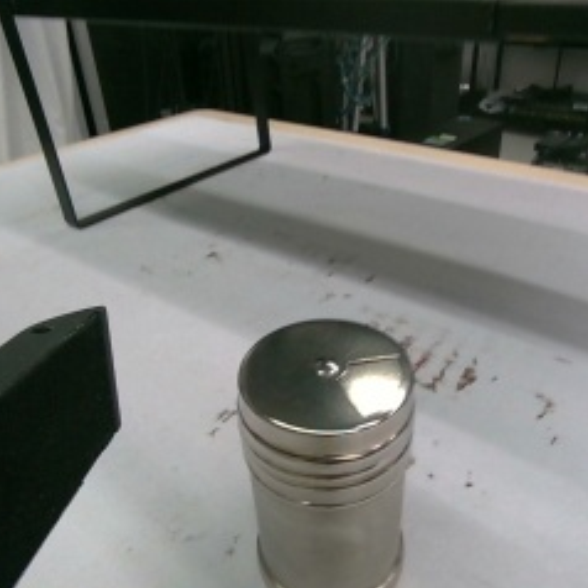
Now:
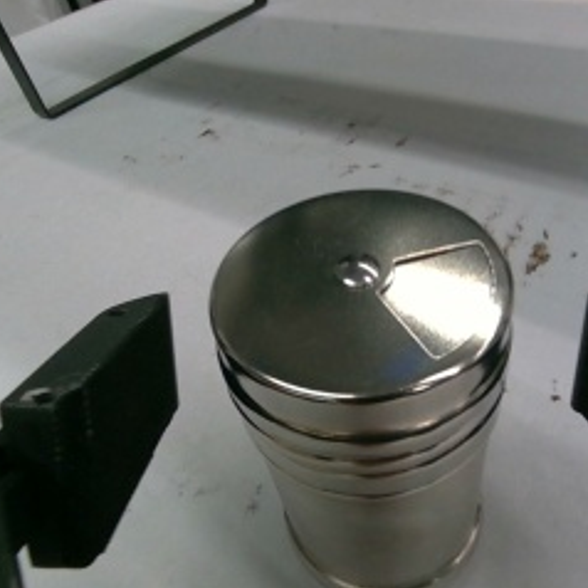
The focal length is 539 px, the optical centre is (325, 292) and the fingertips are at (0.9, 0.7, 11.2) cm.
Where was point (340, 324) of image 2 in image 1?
[313, 393]
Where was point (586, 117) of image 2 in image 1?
[516, 273]
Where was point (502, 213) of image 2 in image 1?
[443, 342]
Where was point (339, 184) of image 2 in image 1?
[318, 308]
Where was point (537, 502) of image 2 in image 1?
[447, 560]
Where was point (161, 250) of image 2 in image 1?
[168, 348]
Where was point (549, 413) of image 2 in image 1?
[463, 495]
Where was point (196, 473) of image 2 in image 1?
[186, 523]
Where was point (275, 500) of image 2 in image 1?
[250, 544]
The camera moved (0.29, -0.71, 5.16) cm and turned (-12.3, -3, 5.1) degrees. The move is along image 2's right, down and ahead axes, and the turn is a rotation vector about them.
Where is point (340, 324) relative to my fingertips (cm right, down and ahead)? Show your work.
In image 1: (313, 393)
Lens distortion: small
Corrected for the turn = (313, 393) rotated by (12.3, 3, -5.1) degrees = (345, 276)
Shift in y = 276 - 324 = -48 px
Pixels from centre = 276 - 292 = -16 px
Depth = (focal length * move down - pixels from centre * move ahead) / shift = (539 * (-0.71) - (-16) * 5.16) / (-48) = (-382.69 - (-82.56)) / (-48) = -300.13 / (-48) = 6.3 cm
Right of the camera = (x - centre x) * depth / focal length = (340 - 325) * 6.3 / 539 = 0.2 cm
Down from the camera = (y - centre y) * depth / focal length = (324 - 292) * 6.3 / 539 = 0.4 cm
From the fingertips = (right, down, depth) - fingertips = (0.2, 0.4, 6.3) - (0.9, 0.7, 11.2) = (-0.7, -0.3, -4.9) cm
Would the fingertips close on that exact spot? maybe
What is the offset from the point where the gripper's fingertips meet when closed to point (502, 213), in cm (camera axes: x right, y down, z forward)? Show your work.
In image 1: (443, 342)
Lens distortion: small
Corrected for the turn = (443, 342) rotated by (12.3, 3, -5.1) degrees = (473, 214)
Shift in x = 473 - 502 = -29 px
Pixels from centre = 473 - 325 = 148 px
Depth = (focal length * move right - pixels from centre * move ahead) / shift = (539 * 0.29 - 148 * 5.16) / (-29) = (156.31 - 763.68) / (-29) = -607.37 / (-29) = 20.9 cm
Right of the camera = (x - centre x) * depth / focal length = (502 - 325) * 20.9 / 539 = 6.9 cm
Down from the camera = (y - centre y) * depth / focal length = (213 - 292) * 20.9 / 539 = -3.1 cm
From the fingertips = (right, down, depth) - fingertips = (6.9, -3.1, 20.9) - (0.9, 0.7, 11.2) = (6.0, -3.8, 9.7) cm
Would the fingertips close on that exact spot? no
